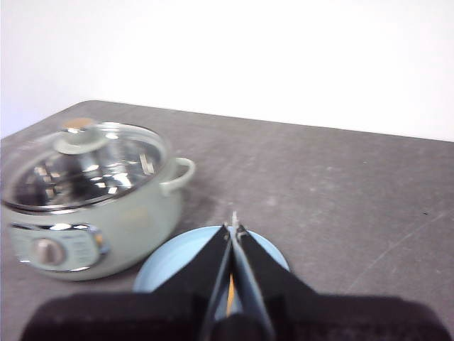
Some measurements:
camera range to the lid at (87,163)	52.5 centimeters
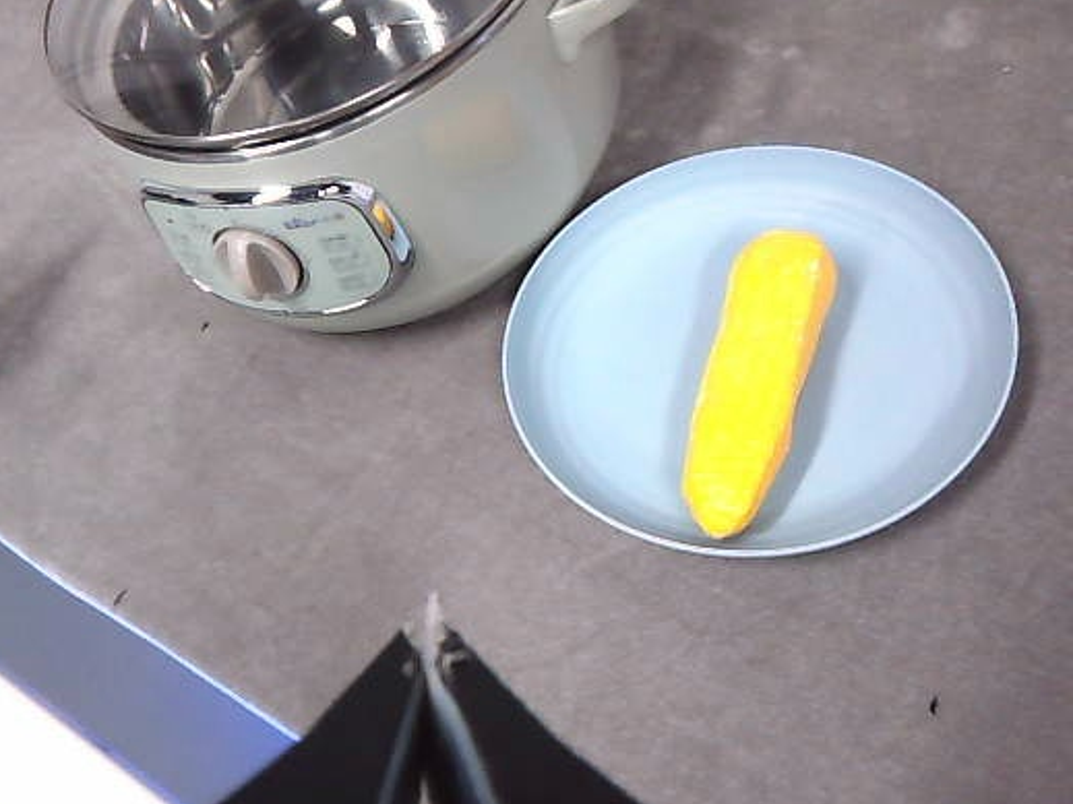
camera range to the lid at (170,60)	46.1 centimeters
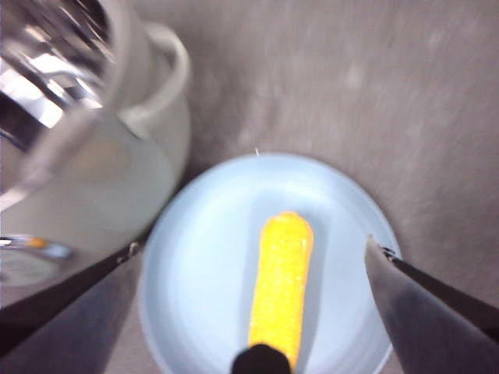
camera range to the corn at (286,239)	25.4 centimeters
